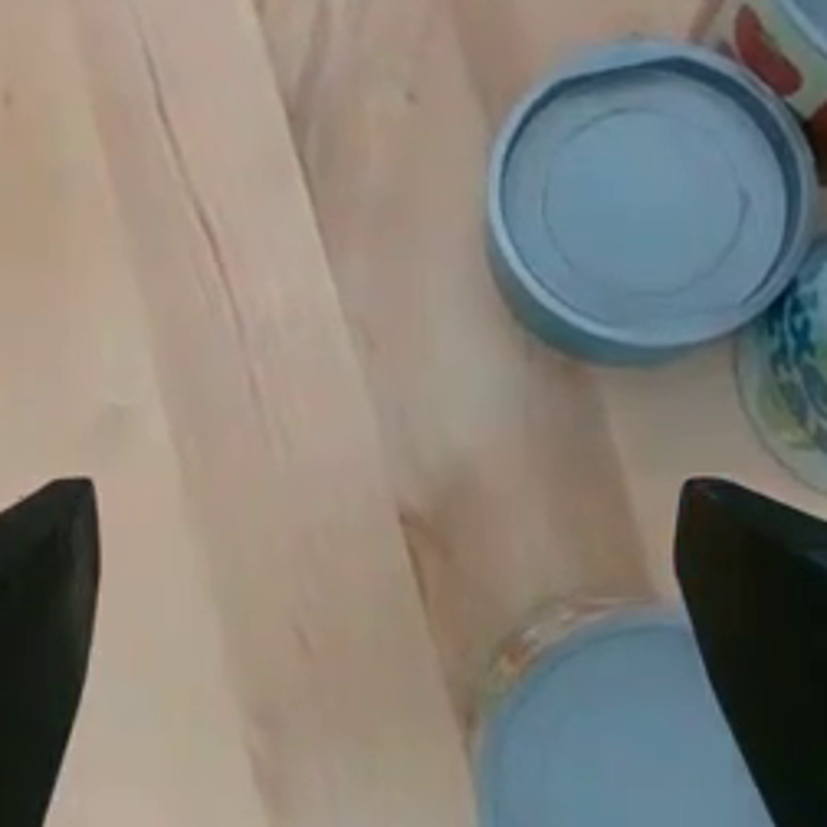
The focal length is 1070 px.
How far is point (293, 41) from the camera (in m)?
0.264
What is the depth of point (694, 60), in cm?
21.7
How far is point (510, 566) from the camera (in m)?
0.238
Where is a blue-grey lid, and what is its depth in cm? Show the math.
Location: (651, 175)
Edges: (493, 259), (801, 136)
Size in pixels = √((801 − 493)² + (259 − 136)²) = 332 px
Real size ≈ 6.6 cm
Depth = focal length × real size ÷ size in pixels = 1070 × 6.6 ÷ 332 = 21.3 cm
